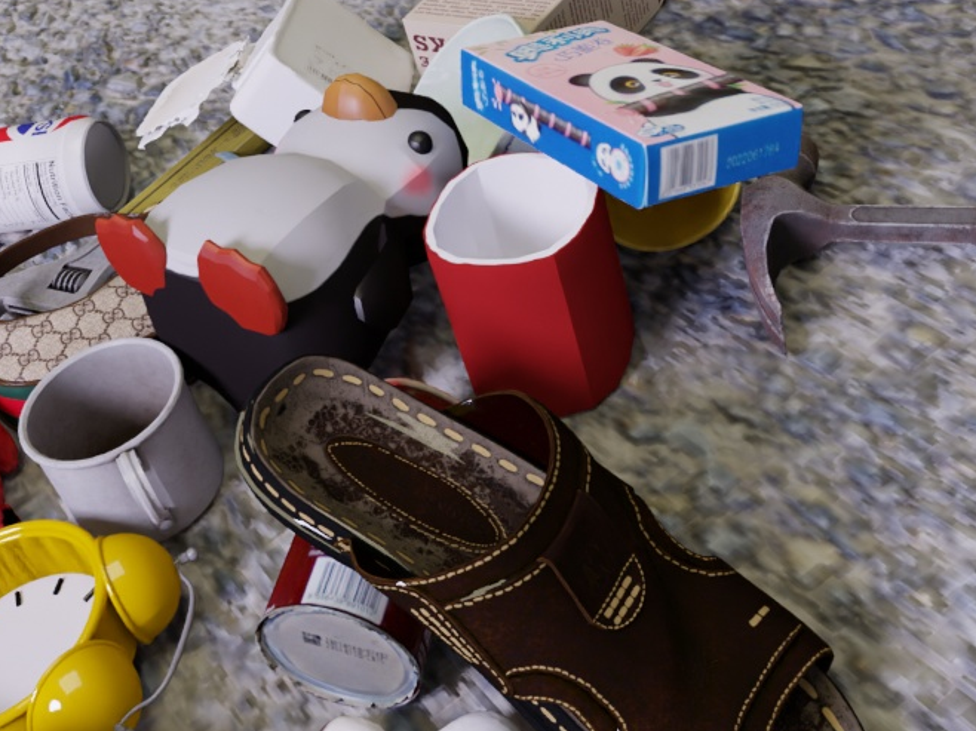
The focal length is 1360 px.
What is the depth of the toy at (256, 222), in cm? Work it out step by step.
Edge pixels: (155, 335), (465, 152)
True span ≈ 18.3 cm
Apparent span = √((465 − 155)² + (335 − 152)²) = 360 px
Distance = focal length × true span ÷ apparent span = 1360 × 18.3 ÷ 360 = 69.1 cm
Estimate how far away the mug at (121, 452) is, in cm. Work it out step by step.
Edge pixels: (81, 351), (170, 539)
True span ≈ 10.1 cm
Apparent span = √((170 − 81)² + (539 − 351)²) = 208 px
Distance = focal length × true span ÷ apparent span = 1360 × 10.1 ÷ 208 = 66.0 cm
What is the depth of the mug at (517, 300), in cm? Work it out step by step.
Edge pixels: (549, 157), (551, 411)
True span ≈ 12.3 cm
Apparent span = √((551 − 549)² + (411 − 157)²) = 254 px
Distance = focal length × true span ÷ apparent span = 1360 × 12.3 ÷ 254 = 65.9 cm
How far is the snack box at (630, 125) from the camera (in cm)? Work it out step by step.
Edge pixels: (466, 49), (769, 175)
True span ≈ 15.5 cm
Apparent span = √((769 − 466)² + (175 − 49)²) = 328 px
Distance = focal length × true span ÷ apparent span = 1360 × 15.5 ÷ 328 = 64.3 cm
